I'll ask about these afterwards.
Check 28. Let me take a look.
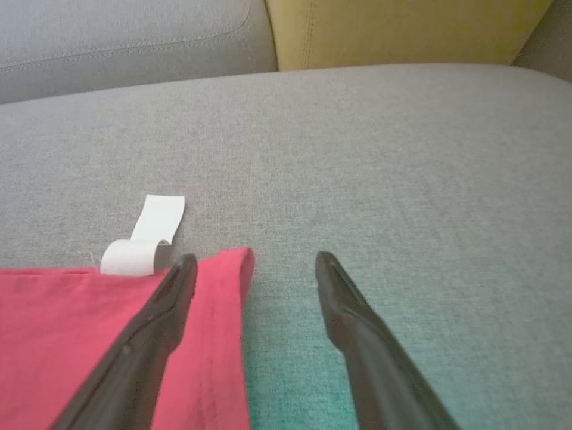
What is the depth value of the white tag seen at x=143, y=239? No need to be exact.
It's 154 millimetres away.
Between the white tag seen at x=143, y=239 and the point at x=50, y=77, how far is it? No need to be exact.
Just about 371 millimetres.
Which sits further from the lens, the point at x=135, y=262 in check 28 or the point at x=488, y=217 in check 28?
The point at x=488, y=217 in check 28.
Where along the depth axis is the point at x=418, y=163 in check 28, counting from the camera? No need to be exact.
Depth: 203 millimetres.
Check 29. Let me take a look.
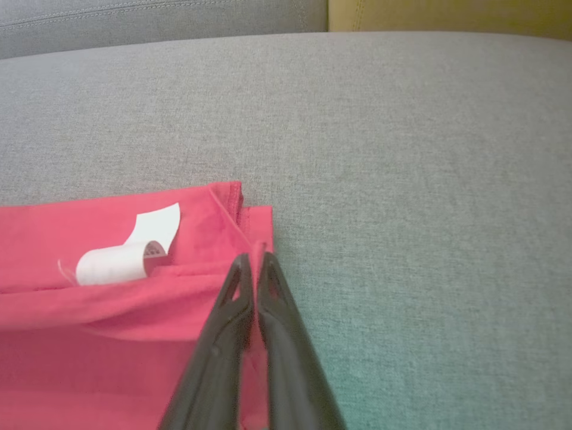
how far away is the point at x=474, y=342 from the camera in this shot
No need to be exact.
It's about 146 millimetres away.
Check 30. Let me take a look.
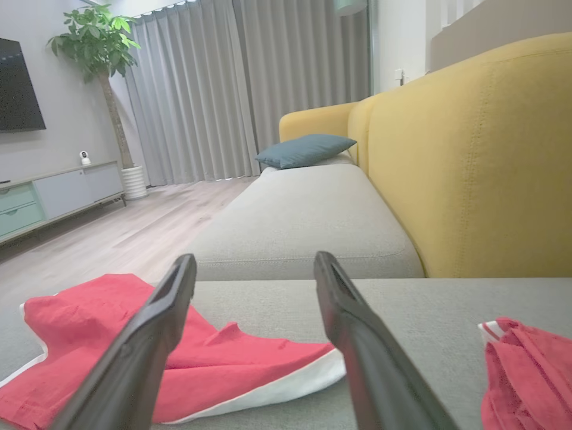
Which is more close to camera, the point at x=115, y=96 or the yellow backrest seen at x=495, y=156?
The yellow backrest seen at x=495, y=156 is in front.
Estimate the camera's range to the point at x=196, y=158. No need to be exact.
The camera is 3922 millimetres from the point at x=196, y=158.
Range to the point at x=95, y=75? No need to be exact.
About 3102 millimetres.
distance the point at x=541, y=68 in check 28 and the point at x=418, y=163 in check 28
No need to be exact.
Straight line: 333 millimetres.
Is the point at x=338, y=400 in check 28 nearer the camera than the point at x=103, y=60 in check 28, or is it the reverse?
That's the point at x=338, y=400 in check 28.
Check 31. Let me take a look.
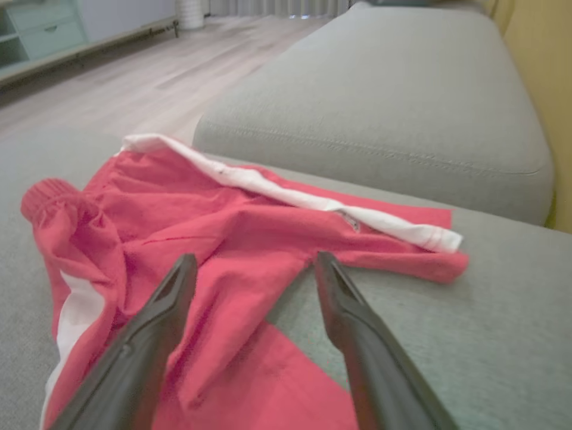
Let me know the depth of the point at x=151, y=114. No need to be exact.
Close to 1381 millimetres.
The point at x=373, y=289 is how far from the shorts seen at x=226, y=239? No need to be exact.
About 97 millimetres, straight-line.
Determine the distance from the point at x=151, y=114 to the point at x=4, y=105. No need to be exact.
Close to 1077 millimetres.
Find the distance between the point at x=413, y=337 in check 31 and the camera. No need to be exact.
It's 163 millimetres away.
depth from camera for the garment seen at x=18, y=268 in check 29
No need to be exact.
About 125 millimetres from the camera.
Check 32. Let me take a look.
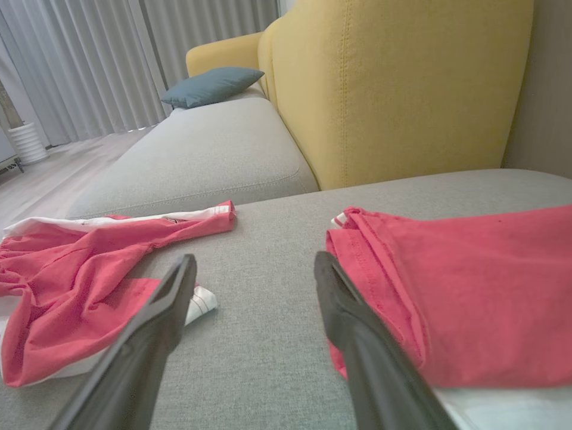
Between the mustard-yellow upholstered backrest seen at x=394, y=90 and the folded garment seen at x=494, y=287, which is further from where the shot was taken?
The mustard-yellow upholstered backrest is the more distant one.
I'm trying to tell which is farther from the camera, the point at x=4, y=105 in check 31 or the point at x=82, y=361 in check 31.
Probably the point at x=4, y=105 in check 31.
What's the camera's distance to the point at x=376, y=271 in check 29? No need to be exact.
Its depth is about 162 millimetres.
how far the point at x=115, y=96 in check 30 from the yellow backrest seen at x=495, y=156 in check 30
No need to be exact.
I get 4029 millimetres.
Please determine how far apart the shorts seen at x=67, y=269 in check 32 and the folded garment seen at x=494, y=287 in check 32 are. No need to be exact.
I get 327 millimetres.
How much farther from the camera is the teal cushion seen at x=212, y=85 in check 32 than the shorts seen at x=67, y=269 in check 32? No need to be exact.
The teal cushion seen at x=212, y=85 in check 32 is 1311 millimetres farther back.
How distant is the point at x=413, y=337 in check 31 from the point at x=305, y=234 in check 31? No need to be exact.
Straight line: 83 millimetres.
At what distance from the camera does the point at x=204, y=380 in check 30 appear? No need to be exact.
Around 223 millimetres.
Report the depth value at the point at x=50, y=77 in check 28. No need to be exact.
Approximately 364 millimetres.
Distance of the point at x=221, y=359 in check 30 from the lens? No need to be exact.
249 millimetres from the camera.
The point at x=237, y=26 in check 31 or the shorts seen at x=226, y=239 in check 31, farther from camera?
Probably the point at x=237, y=26 in check 31.
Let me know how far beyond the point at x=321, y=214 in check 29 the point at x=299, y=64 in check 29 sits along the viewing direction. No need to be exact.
Close to 78 millimetres.
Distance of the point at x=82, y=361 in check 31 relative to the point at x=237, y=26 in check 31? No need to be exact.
Around 3509 millimetres.
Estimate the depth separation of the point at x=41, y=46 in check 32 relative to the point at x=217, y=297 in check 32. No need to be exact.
Approximately 2732 millimetres.
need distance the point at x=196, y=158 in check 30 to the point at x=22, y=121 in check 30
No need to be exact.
They're about 1972 millimetres apart.
